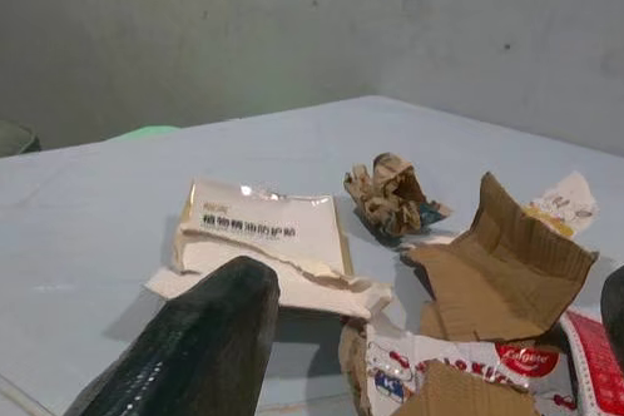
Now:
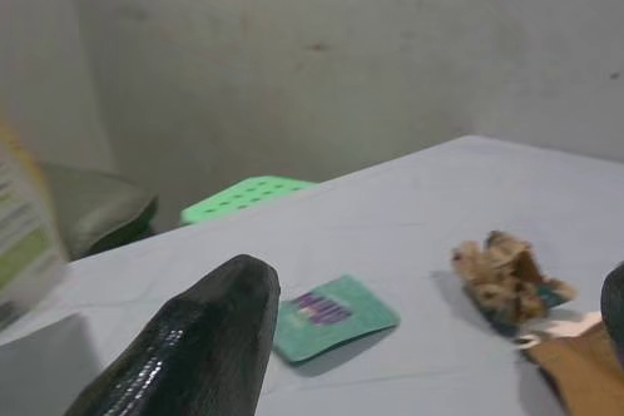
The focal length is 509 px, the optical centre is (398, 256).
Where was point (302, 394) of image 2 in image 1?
[194, 281]
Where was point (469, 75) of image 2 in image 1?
[376, 36]
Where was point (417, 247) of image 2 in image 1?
[314, 177]
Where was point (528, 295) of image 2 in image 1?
[409, 209]
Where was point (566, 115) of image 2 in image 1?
[465, 82]
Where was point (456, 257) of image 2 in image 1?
[348, 180]
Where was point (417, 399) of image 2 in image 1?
[303, 287]
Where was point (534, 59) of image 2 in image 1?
[438, 26]
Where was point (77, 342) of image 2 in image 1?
out of view
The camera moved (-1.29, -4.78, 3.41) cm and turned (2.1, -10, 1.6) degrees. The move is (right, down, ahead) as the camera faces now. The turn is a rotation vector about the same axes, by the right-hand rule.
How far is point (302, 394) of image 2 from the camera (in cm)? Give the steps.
Same point in image 1: (194, 281)
Lens distortion: small
With the camera's turn undone = (194, 281) rotated by (-2.1, 10, -1.6) degrees = (292, 302)
Shift in y = 302 − 394 = -92 px
Pixels from centre = 302 − 256 = 46 px
Depth = (focal length × move down − pixels from centre × move ahead) / shift = (509 × (-4.78) − 46 × 3.41) / (-92) = (-2433.02 − 156.86) / (-92) = -2589.88 / (-92) = 28.2 cm
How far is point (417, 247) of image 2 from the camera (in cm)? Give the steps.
Same point in image 1: (314, 177)
Lens distortion: small
With the camera's turn undone = (314, 177) rotated by (-2.1, 10, -1.6) degrees = (402, 198)
Shift in y = 198 − 247 = -49 px
Pixels from centre = 198 − 256 = -58 px
Depth = (focal length × move down − pixels from centre × move ahead) / shift = (509 × (-4.78) − (-58) × 3.41) / (-49) = (-2433.02 − (-197.78)) / (-49) = -2235.24 / (-49) = 45.6 cm
